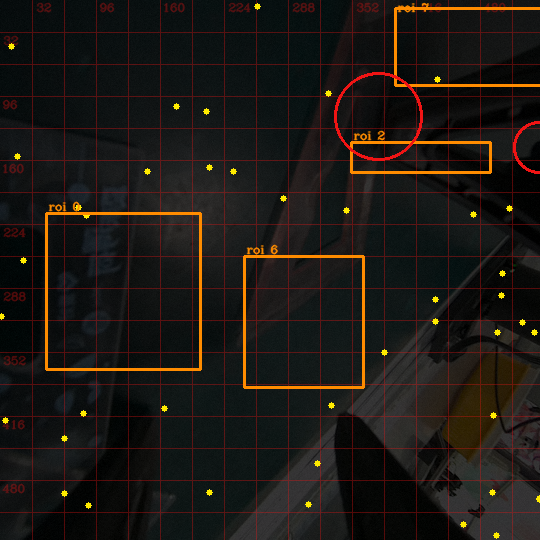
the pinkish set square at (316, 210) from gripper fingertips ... 7.1cm
